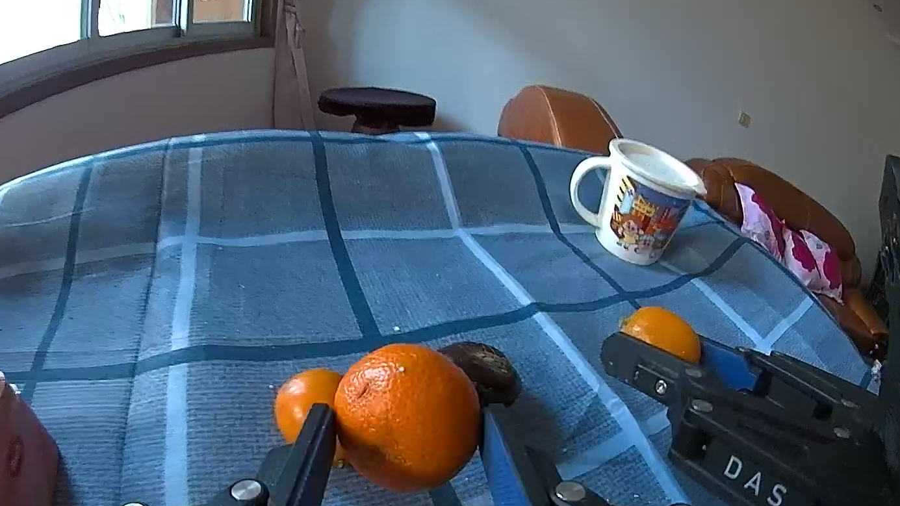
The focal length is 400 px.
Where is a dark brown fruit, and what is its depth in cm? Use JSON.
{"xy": [496, 380], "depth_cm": 16.9}
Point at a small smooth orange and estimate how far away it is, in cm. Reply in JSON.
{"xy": [311, 386], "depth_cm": 13.2}
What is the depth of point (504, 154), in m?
0.362
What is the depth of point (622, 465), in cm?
16.1
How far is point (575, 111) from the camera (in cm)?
113.9
